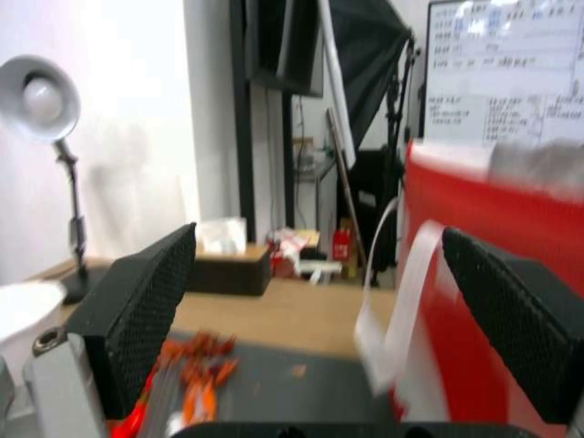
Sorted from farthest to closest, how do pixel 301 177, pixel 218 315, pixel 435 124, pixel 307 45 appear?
pixel 435 124 > pixel 301 177 > pixel 307 45 > pixel 218 315

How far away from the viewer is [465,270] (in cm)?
10.7

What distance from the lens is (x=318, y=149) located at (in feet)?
8.654

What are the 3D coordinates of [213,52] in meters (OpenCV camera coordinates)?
(-0.236, -0.368, 0.870)

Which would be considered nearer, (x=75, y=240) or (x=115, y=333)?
(x=115, y=333)

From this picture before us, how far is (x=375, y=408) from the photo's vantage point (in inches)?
17.14

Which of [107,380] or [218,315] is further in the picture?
[218,315]

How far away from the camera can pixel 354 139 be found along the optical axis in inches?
48.04

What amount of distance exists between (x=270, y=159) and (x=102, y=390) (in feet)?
3.980

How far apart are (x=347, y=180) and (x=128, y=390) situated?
2.584 m

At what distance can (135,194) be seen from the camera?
87.2cm

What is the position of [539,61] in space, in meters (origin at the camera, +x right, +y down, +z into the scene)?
(1.716, -0.816, 2.031)

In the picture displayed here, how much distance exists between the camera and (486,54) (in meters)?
2.098

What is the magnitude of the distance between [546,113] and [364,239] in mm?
1488

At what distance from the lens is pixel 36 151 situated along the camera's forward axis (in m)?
0.922

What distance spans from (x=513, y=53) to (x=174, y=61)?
7.657 feet

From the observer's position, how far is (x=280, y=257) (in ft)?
4.009

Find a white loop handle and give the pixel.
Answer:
(395, 311)
